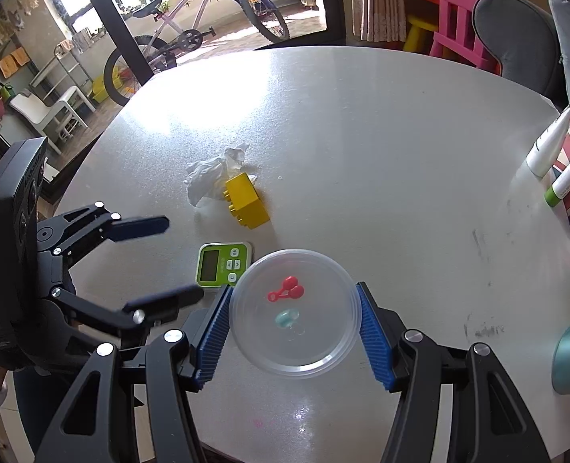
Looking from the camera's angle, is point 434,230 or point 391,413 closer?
point 391,413

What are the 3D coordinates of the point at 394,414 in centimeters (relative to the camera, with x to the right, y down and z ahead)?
(7.2, 12.3, 11.8)

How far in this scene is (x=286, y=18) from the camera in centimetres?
158.5

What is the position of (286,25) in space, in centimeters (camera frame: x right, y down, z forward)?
(-0.3, -141.1, 125.8)

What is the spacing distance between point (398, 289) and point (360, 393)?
7.7 centimetres

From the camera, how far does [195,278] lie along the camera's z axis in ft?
0.640

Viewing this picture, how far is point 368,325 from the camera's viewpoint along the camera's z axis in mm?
92

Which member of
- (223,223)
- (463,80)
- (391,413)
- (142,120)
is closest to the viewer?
(391,413)

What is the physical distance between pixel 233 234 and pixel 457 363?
18.2cm

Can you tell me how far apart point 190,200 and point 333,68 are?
10.43 inches

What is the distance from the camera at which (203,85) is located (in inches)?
13.73

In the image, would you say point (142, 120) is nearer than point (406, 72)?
No

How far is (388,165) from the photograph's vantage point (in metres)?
0.201

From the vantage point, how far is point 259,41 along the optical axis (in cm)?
138.7

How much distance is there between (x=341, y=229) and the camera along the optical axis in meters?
0.186

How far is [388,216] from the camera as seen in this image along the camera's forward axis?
0.181m

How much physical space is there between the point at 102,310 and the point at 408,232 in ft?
0.708
